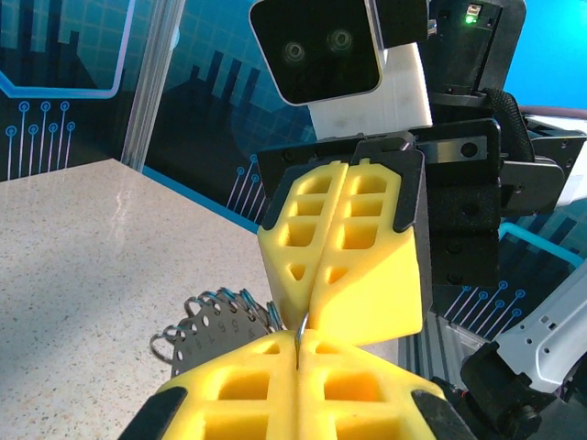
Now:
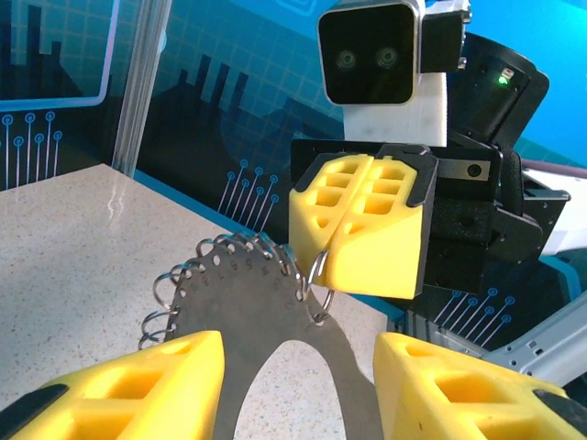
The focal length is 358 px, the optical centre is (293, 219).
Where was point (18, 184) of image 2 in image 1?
[31, 173]
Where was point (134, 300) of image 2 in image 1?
[149, 284]
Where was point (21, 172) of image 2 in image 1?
[34, 161]
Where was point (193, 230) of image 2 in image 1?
[203, 223]
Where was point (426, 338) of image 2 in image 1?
[438, 332]
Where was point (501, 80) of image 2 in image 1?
moved
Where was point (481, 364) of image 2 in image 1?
on the gripper
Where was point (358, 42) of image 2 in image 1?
moved
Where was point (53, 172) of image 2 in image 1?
[65, 163]
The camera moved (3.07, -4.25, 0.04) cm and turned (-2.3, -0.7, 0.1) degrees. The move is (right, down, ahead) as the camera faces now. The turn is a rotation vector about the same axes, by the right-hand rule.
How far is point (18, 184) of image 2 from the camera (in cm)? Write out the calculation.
Match in image 1: (31, 173)
Lens distortion: small
Corrected for the turn = (31, 173) rotated by (2.3, 0.7, -0.1) degrees = (36, 159)
Parallax in y = 159 - 184 = -25 px
Pixels from centre = 159 - 219 = -60 px
Depth = (focal length · move down - pixels from centre · move ahead) / parallax = (358 · (-4.25) - (-60) · 0.04) / (-25) = (-1521.5 - (-2.4)) / (-25) = -1519.1 / (-25) = 60.8 cm
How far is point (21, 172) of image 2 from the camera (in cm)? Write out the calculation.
Match in image 1: (34, 161)
Lens distortion: small
Corrected for the turn = (34, 161) rotated by (2.3, 0.7, -0.1) degrees = (39, 147)
Parallax in y = 147 - 172 = -25 px
Pixels from centre = 147 - 219 = -72 px
Depth = (focal length · move down - pixels from centre · move ahead) / parallax = (358 · (-4.25) - (-72) · 0.04) / (-25) = (-1521.5 - (-2.88)) / (-25) = -1518.62 / (-25) = 60.7 cm
